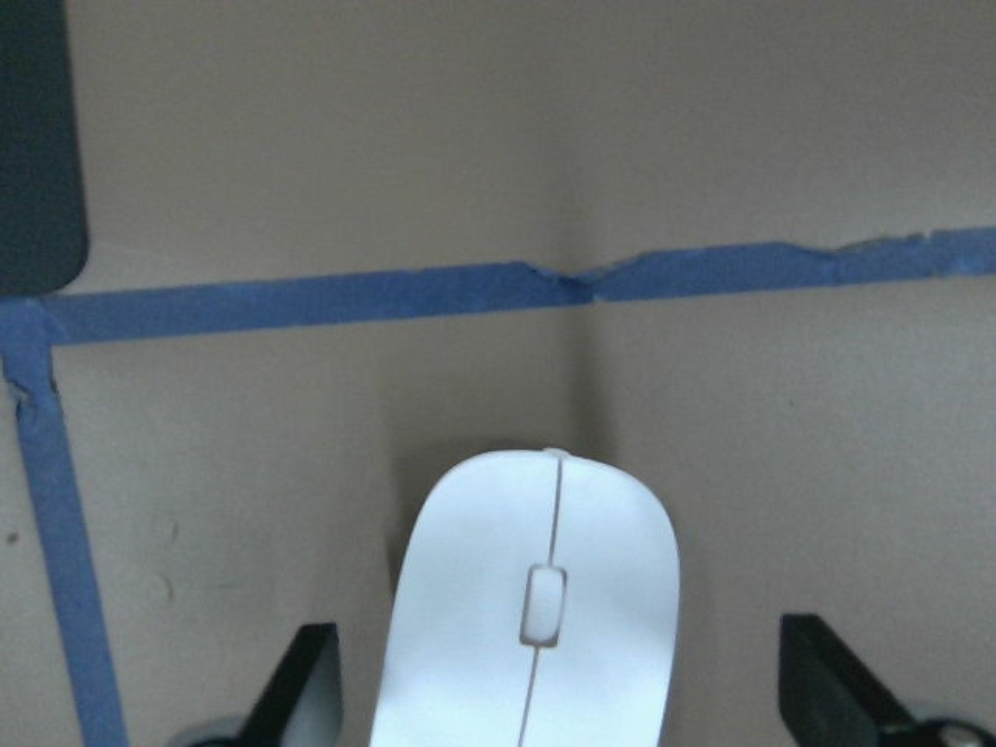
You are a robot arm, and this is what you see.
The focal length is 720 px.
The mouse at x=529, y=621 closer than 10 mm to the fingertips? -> No
